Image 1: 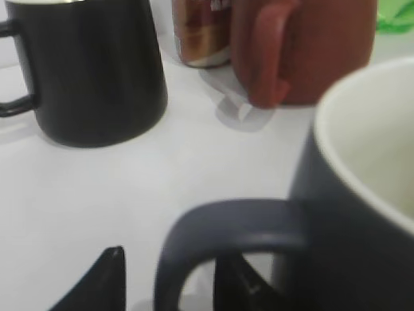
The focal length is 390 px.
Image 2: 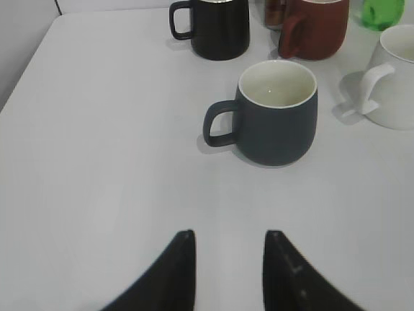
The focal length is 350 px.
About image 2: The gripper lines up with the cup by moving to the right.
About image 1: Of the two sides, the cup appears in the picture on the left.
